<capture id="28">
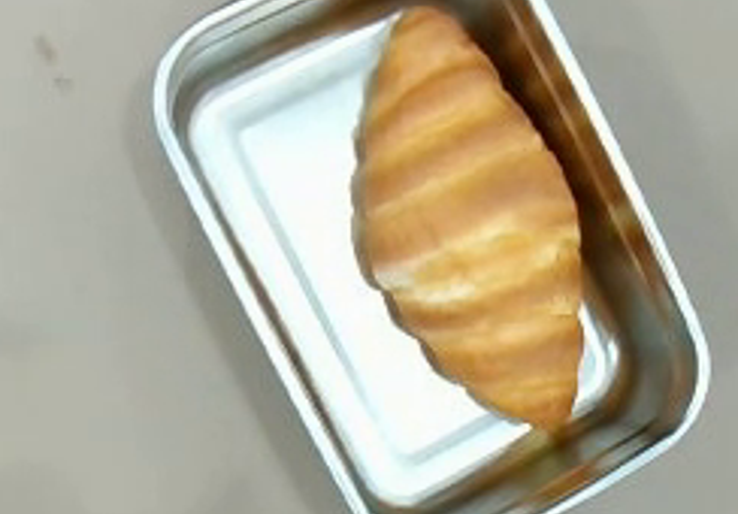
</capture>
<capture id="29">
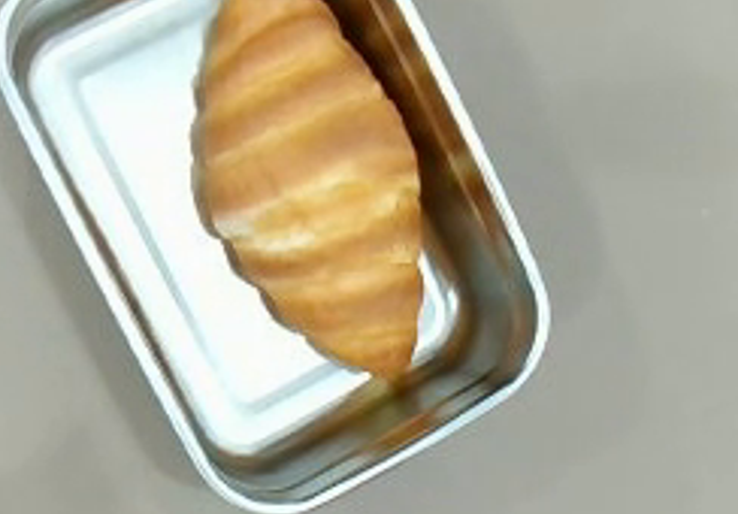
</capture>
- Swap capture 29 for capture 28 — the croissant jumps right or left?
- Right.
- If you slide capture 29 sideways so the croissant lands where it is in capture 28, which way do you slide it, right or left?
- Right.
